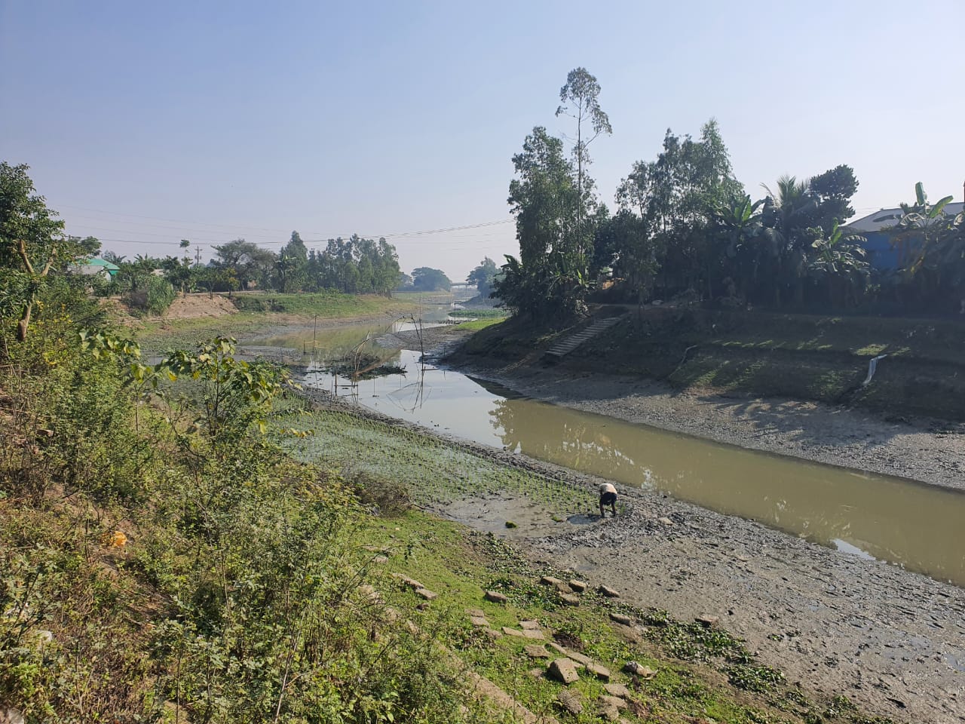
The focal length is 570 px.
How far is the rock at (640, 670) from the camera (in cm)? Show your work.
Endpoints: (625, 664), (654, 675)
Real span ≈ 36.5 cm
Span in pixels = √((654 - 625)² + (675 - 664)²) = 31 px
Distance from the camera = focal length × real span / span in pixels = 570 × 36.5 / 31 = 671.1 cm
